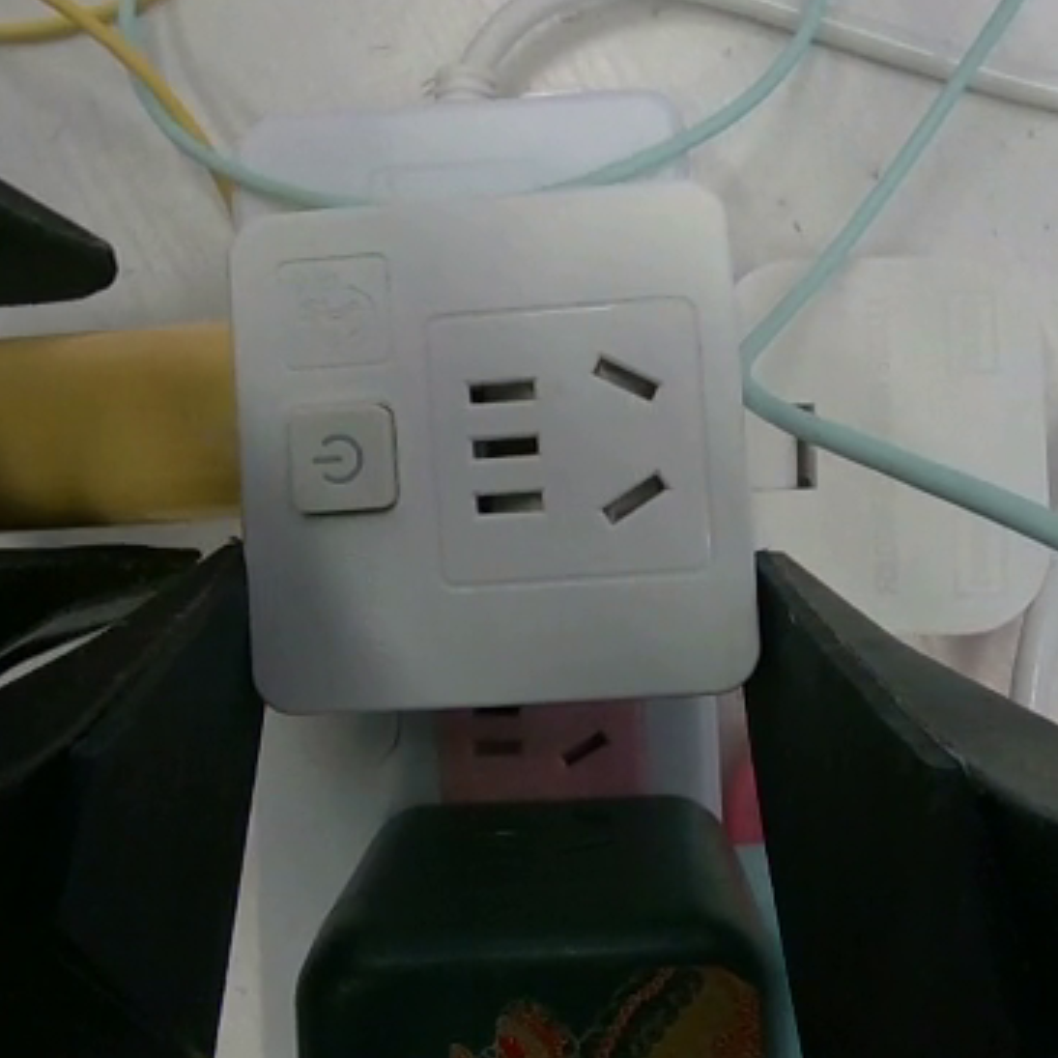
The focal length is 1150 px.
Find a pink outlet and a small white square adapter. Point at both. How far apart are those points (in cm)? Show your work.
Pink outlet: pixel (557, 749), depth ≈ 18.6 cm
Small white square adapter: pixel (505, 357), depth ≈ 13.3 cm
Offset in the image plane ≈ 6.0 cm
Depth offset = 18.6 - 13.3 = 5.3 cm
Total distance = √(offset in the image plane² + depth offset²) = √(6.0² + 5.3²) = 8.0 cm
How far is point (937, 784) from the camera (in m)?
0.079
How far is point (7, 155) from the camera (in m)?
0.231
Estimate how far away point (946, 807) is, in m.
0.077
